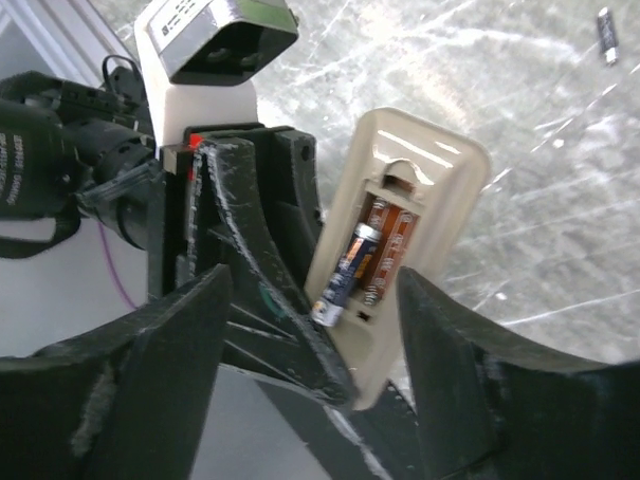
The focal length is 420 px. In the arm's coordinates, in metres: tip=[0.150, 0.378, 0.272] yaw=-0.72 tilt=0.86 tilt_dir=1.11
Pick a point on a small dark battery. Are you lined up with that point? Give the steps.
Small dark battery: at (606, 24)
Going straight down, the gripper lands at: (324, 268)
Offset right in the image ≈ 0.165 m
Offset up in the image ≈ 0.173 m
Image right, in the arm's axes = (cos(yaw), sin(yaw)) = (cos(-0.72), sin(-0.72)) = (0.752, -0.659)
Image up, in the arm's axes = (-sin(yaw), cos(yaw)) = (0.659, 0.752)
Move = offset right × image right + offset up × image up = 0.165 × (0.752, -0.659) + 0.173 × (0.659, 0.752) = (0.238, 0.021) m
Goal = tip + move = (0.150, 0.378) + (0.238, 0.021) = (0.388, 0.399) m
Distance to move = √(0.238² + 0.021²) = 0.239 m
Lined up (within 0.02 m)? 0.239 ≥ 0.02, so no
